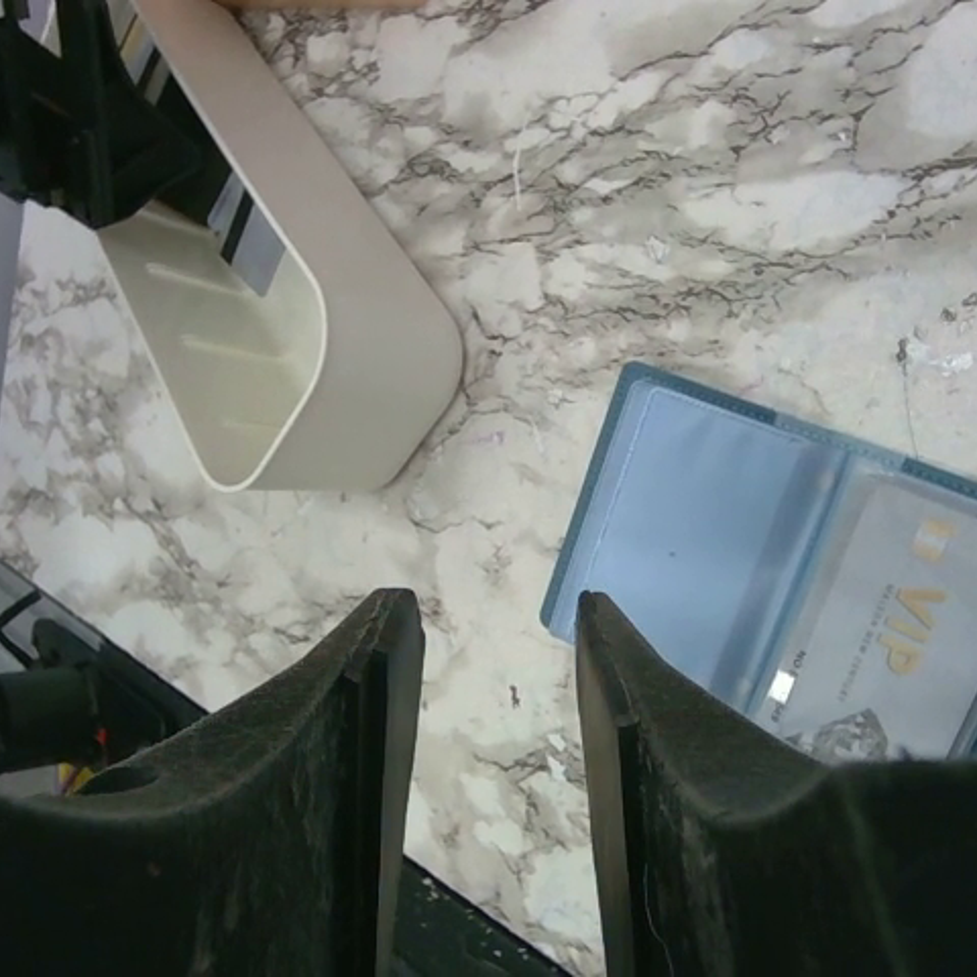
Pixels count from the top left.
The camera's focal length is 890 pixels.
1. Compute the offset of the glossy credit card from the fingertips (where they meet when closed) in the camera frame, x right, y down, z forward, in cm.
[10.9, 3.8, 11.1]
